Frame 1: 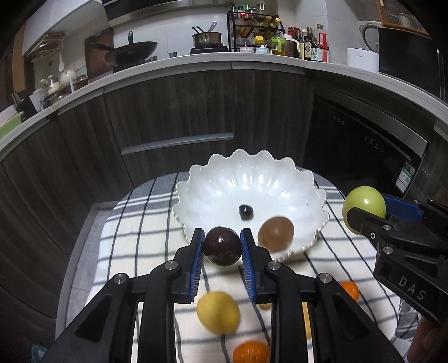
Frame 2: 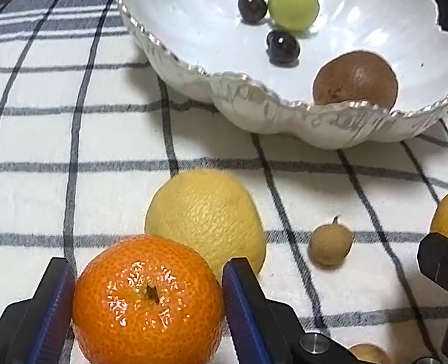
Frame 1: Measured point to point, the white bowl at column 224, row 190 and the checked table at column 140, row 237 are 0.212m apart.
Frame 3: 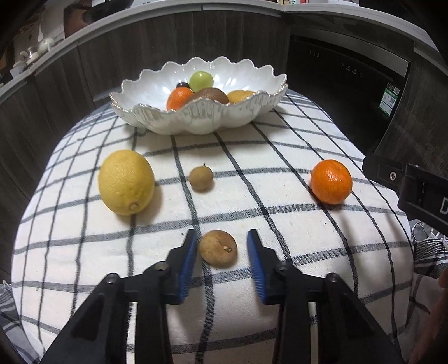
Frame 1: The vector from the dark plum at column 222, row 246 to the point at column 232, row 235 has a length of 0.010m.
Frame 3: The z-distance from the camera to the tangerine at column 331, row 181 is 0.134m.
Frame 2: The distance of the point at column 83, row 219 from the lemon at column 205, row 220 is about 0.085m.
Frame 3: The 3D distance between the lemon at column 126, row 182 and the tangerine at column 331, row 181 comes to 0.173m.
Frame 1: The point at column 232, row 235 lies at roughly 0.107m from the camera.
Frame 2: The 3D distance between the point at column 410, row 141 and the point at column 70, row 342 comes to 0.273m.
